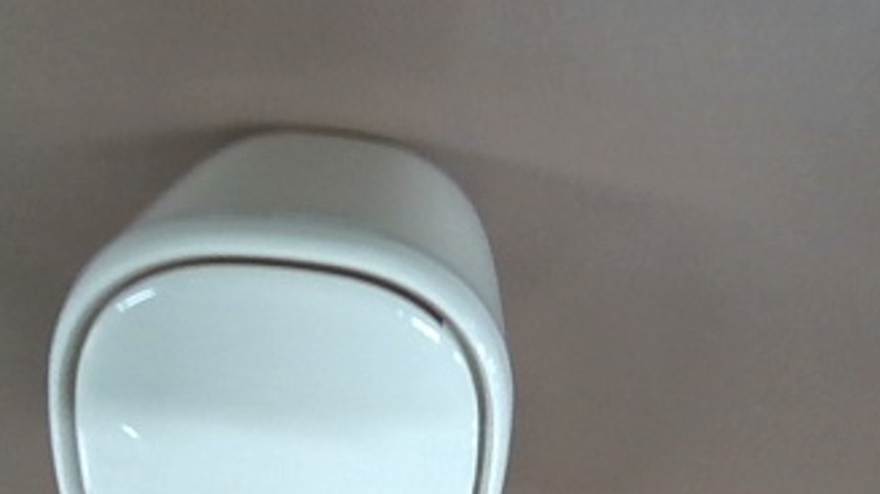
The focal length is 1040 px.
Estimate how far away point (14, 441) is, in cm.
45.3
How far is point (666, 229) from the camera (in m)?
0.403
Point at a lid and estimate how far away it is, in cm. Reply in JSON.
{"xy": [277, 417], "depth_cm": 28.7}
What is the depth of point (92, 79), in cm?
38.3
